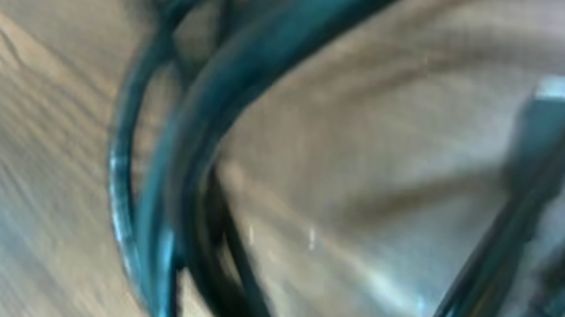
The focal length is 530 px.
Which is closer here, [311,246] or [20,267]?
[311,246]

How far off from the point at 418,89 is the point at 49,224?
143 millimetres

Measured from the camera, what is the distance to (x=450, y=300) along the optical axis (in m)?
0.136

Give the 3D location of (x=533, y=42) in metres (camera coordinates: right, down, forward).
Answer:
(0.064, -0.030, 0.145)

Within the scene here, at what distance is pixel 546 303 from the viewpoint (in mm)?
126

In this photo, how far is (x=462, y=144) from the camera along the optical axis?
0.477 ft

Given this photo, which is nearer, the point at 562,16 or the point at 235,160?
the point at 562,16

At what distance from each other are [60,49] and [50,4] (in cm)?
2.6

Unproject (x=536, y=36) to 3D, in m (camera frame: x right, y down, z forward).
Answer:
(0.065, -0.031, 0.145)

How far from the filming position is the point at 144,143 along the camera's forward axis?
186 mm

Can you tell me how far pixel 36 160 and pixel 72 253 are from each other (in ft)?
0.148

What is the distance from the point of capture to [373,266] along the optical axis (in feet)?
0.481

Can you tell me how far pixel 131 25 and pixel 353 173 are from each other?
0.108m

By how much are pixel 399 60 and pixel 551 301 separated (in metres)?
0.073

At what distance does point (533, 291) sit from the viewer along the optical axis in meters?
0.127

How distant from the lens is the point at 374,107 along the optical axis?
0.514 feet

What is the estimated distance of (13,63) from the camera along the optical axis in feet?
0.740

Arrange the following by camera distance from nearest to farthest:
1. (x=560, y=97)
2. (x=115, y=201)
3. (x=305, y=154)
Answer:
(x=560, y=97) < (x=305, y=154) < (x=115, y=201)

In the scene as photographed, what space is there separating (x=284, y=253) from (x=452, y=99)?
0.209ft

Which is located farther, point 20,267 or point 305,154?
point 20,267

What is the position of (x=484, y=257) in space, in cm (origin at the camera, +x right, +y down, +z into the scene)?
(4.8, 2.4, 13.3)

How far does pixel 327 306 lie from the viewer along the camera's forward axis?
5.86 inches

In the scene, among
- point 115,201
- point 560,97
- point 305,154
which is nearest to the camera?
point 560,97
